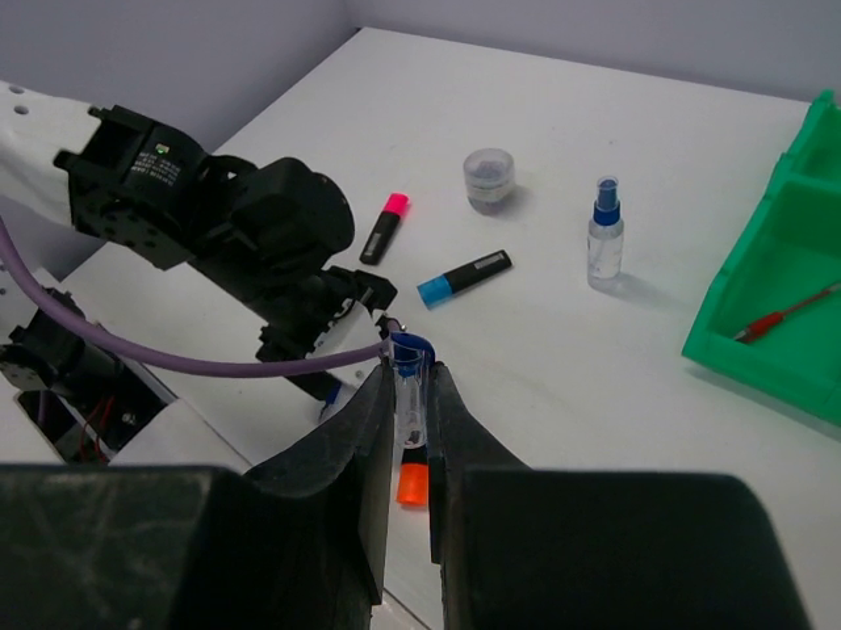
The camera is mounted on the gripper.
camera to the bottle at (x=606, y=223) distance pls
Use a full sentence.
In camera coordinates, the bottle at (x=606, y=223) has a depth of 44.8 cm.
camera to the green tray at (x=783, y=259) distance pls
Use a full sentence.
In camera coordinates, the green tray at (x=783, y=259) has a depth of 48.4 cm.
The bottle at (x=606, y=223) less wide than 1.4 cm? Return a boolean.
false
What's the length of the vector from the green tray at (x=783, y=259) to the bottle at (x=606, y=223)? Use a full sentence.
A straight line from the green tray at (x=783, y=259) to the bottle at (x=606, y=223) would be 18.7 cm long.
